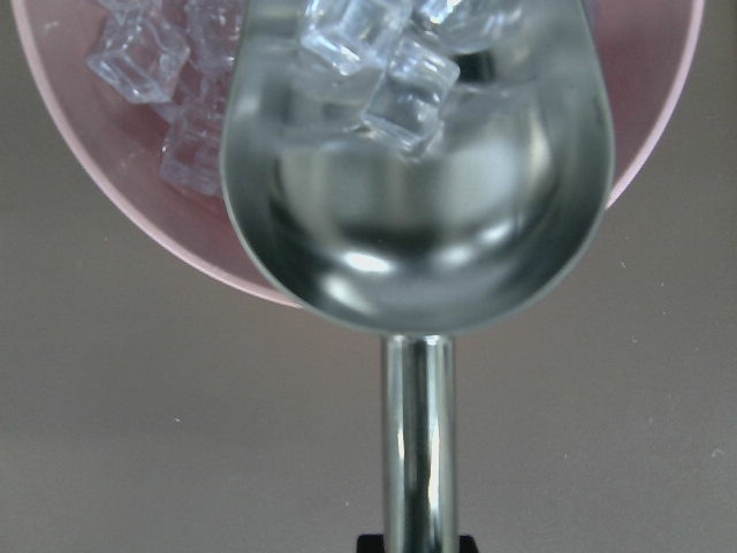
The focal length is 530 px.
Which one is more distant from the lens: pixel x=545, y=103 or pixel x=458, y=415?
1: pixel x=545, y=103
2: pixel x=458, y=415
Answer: 2: pixel x=458, y=415
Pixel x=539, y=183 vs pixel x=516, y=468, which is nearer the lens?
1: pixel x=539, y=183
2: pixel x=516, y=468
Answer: 1: pixel x=539, y=183
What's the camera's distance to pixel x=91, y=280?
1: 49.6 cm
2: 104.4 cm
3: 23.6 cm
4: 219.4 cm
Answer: 3: 23.6 cm
